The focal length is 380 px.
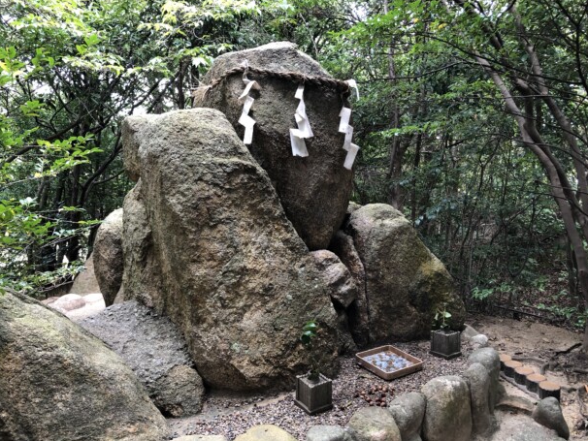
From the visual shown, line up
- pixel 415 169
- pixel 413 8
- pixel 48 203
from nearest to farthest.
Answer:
pixel 413 8
pixel 415 169
pixel 48 203

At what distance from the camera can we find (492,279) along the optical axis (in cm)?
620

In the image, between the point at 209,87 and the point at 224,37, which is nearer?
the point at 209,87

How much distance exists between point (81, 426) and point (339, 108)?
3.32 m

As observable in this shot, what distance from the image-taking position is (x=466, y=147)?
6.18 meters

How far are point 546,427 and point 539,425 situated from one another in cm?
5

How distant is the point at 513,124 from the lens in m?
6.04

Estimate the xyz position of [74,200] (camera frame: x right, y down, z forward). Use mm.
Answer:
(-5224, -484, 9005)

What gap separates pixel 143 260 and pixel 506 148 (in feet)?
20.2

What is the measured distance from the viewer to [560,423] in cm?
335

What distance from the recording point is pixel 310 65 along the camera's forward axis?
3.82 metres

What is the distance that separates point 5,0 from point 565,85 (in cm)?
820

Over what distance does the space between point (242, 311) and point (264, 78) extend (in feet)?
7.21

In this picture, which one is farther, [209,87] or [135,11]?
[135,11]

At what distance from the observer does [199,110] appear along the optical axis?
128 inches

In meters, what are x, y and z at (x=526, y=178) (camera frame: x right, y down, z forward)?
(3.90, -0.70, 6.36)

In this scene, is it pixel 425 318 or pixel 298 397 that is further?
pixel 425 318

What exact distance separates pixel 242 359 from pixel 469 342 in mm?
2569

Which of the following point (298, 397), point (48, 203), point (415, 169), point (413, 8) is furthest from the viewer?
point (48, 203)

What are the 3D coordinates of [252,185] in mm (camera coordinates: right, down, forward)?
(-338, -285, 3096)

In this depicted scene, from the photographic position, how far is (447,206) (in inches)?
239

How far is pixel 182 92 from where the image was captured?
7885 millimetres

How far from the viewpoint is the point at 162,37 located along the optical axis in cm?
703
